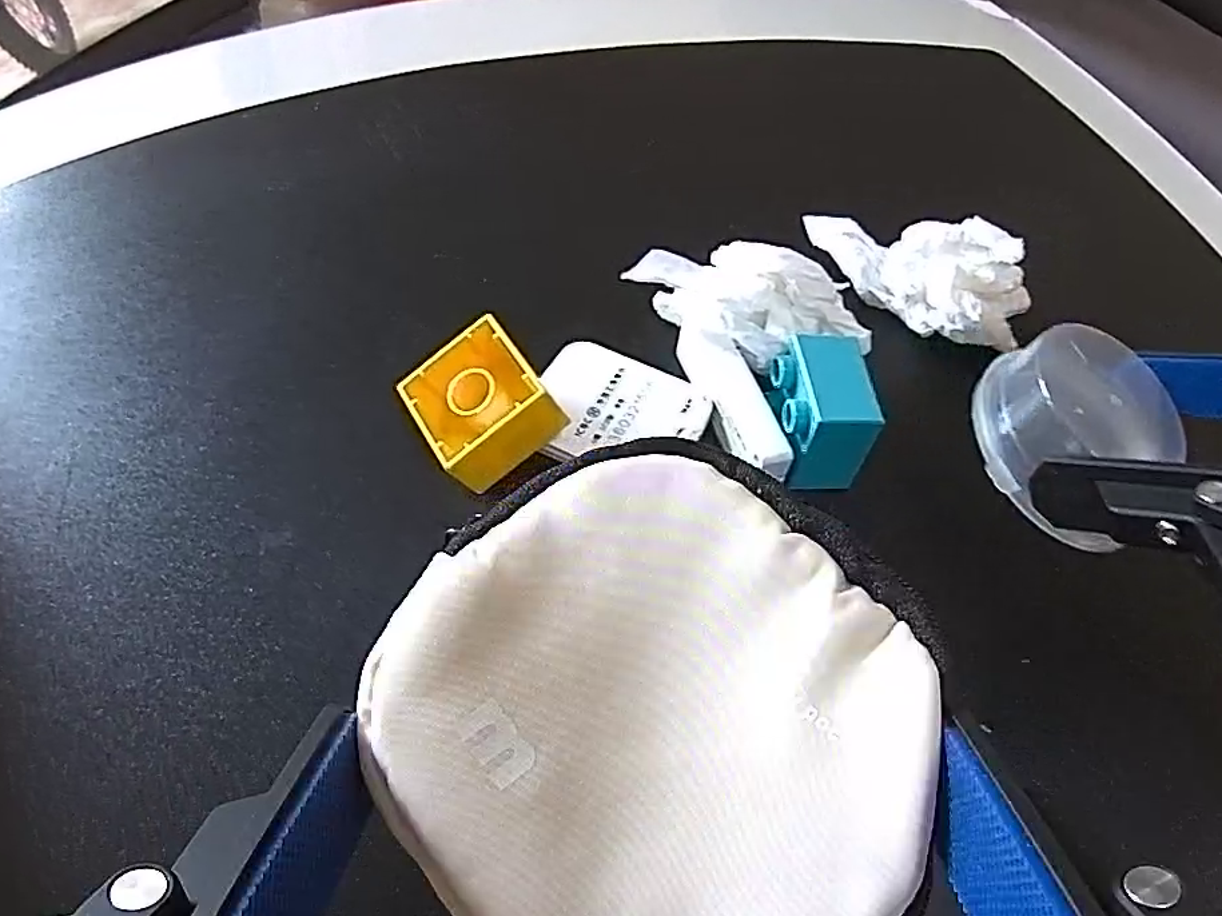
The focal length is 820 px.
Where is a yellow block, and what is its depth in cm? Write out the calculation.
Position in the image: (477, 403)
Edge pixels: (428, 443), (531, 368)
Size in the image = sqrt((531 - 428)**2 + (443 - 368)**2) = 127 px
Real size ~ 3.2 cm
Distance = focal length * real size / size in the image = 820 * 3.2 / 127 = 20.7 cm
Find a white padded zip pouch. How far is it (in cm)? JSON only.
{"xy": [648, 740], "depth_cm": 10.6}
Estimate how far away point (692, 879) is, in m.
0.098
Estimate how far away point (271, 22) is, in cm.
118.7
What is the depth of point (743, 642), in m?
0.113
